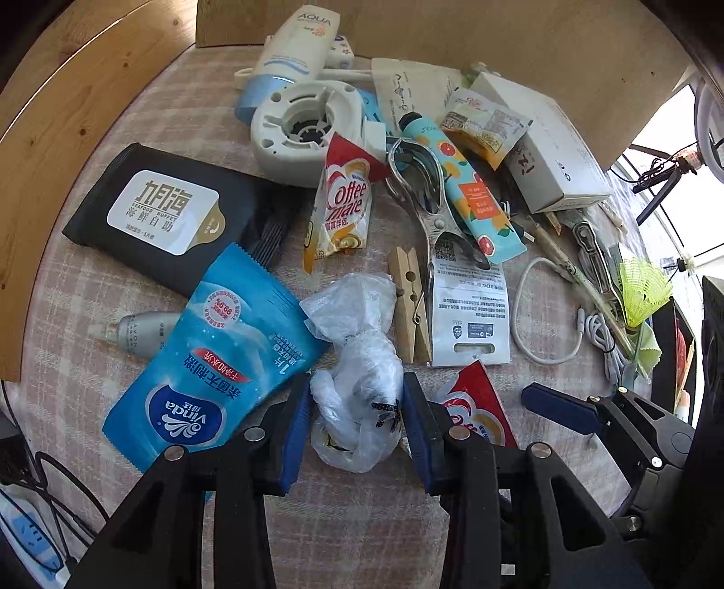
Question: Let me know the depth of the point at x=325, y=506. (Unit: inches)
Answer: 4.4 inches

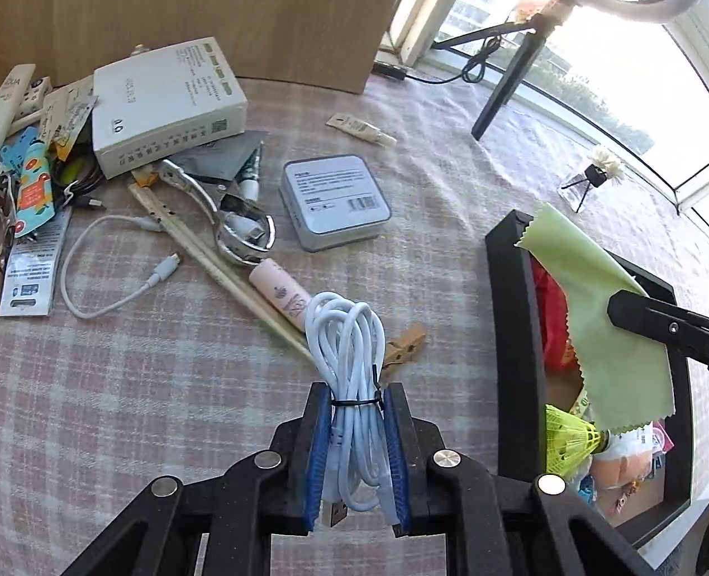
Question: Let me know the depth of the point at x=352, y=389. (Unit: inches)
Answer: 4.5 inches

